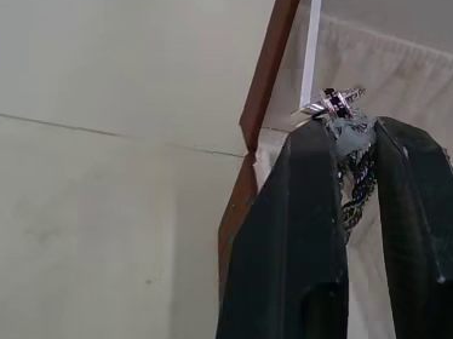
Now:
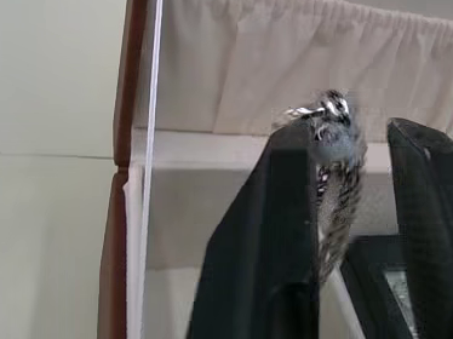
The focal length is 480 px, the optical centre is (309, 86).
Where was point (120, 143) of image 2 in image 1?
[253, 134]
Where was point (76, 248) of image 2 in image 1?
[201, 214]
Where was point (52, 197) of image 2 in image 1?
[181, 175]
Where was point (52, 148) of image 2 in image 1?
[178, 139]
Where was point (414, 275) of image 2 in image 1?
on the gripper
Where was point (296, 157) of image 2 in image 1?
on the gripper
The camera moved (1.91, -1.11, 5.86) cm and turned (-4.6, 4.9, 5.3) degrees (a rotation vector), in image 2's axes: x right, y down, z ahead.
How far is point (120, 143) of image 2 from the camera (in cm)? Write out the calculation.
Same point in image 1: (253, 134)
Lens distortion: small
Corrected for the turn = (253, 134) rotated by (4.6, -4.9, -5.3) degrees = (214, 103)
Shift in x = 214 - 120 = 94 px
Pixels from centre = 214 - 309 = -95 px
Depth = (focal length * move right - pixels from centre * move ahead) / shift = (480 * 1.91 - (-95) * 5.86) / 94 = (916.8 - (-556.7)) / 94 = 1473.5 / 94 = 15.7 cm
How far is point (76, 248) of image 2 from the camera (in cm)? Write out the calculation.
Same point in image 1: (201, 214)
Lens distortion: small
Corrected for the turn = (201, 214) rotated by (4.6, -4.9, -5.3) degrees = (170, 187)
Shift in x = 170 - 76 = 94 px
Pixels from centre = 170 - 309 = -139 px
Depth = (focal length * move right - pixels from centre * move ahead) / shift = (480 * 1.91 - (-139) * 5.86) / 94 = (916.8 - (-814.54)) / 94 = 1731.34 / 94 = 18.4 cm
